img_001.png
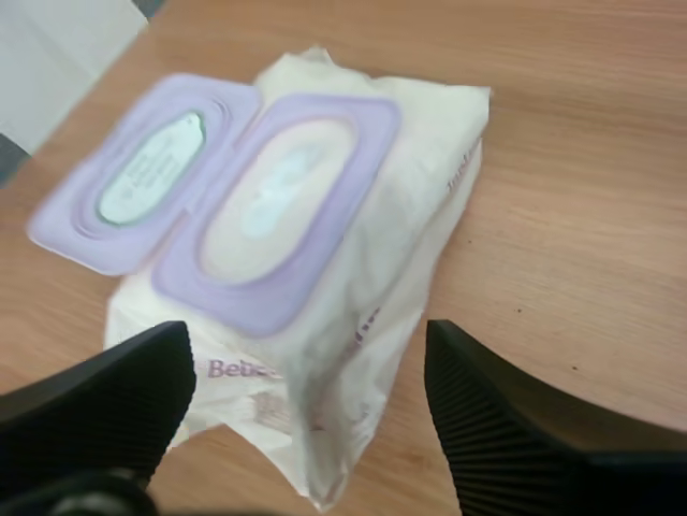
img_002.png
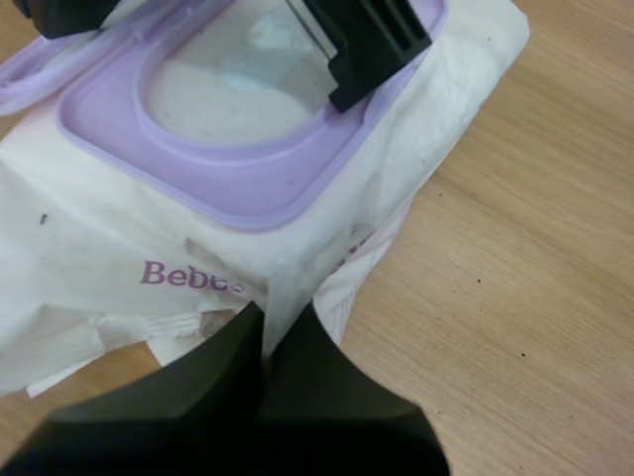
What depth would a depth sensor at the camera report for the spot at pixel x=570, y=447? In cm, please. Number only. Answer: 14.2
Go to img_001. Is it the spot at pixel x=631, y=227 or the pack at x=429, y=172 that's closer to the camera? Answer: pack at x=429, y=172
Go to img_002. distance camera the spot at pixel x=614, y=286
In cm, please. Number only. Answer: 17.2
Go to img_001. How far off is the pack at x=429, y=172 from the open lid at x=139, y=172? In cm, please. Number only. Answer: 12.9
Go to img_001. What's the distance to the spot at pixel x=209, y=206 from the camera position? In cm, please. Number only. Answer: 16.6
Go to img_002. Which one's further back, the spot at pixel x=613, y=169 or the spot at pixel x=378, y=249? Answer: spot at pixel x=613, y=169
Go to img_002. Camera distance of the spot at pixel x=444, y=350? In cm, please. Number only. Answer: 14.9
